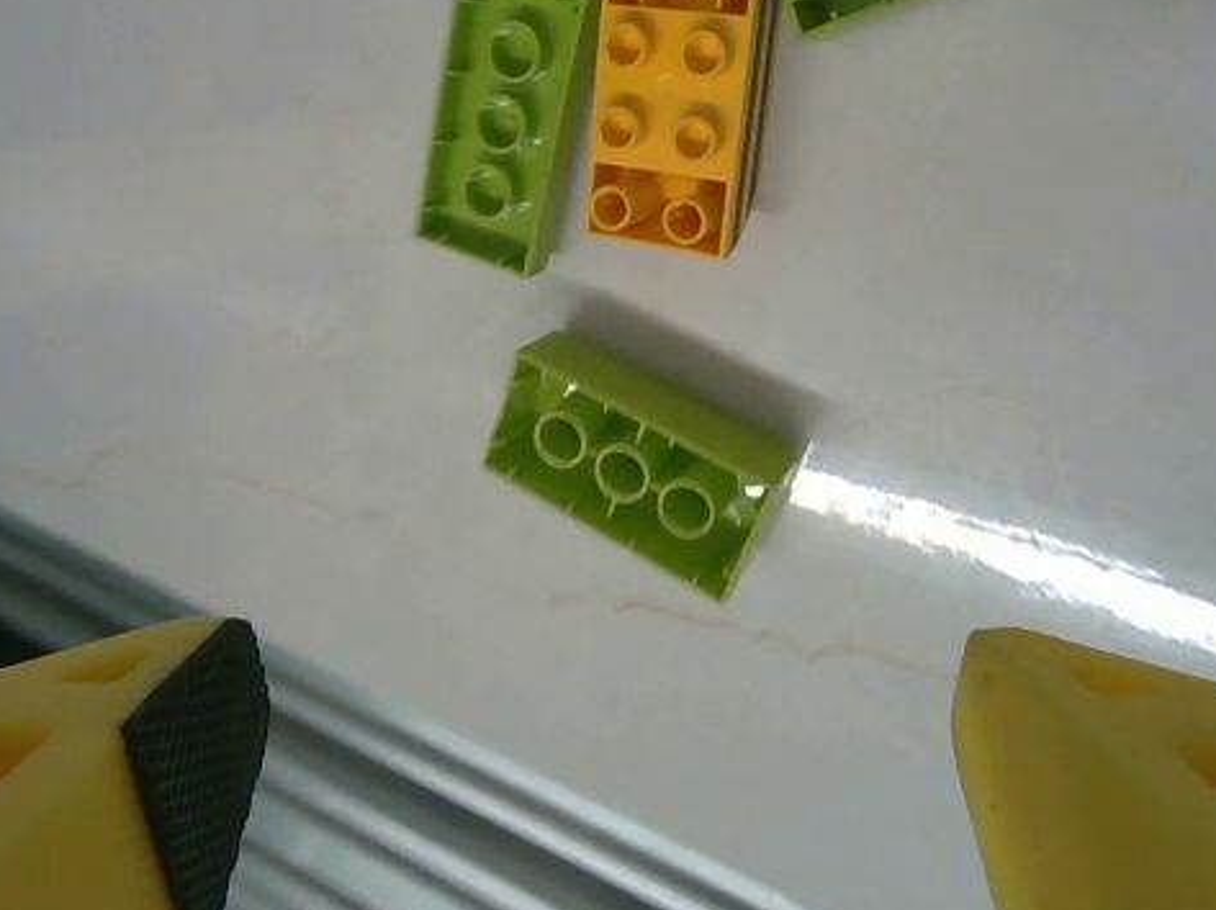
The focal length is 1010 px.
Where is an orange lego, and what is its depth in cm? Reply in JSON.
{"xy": [674, 86], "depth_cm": 19.8}
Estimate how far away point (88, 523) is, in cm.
34.3
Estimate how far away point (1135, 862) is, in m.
0.06
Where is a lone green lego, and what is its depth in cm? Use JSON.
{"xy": [649, 469], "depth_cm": 21.8}
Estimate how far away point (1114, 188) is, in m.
0.19
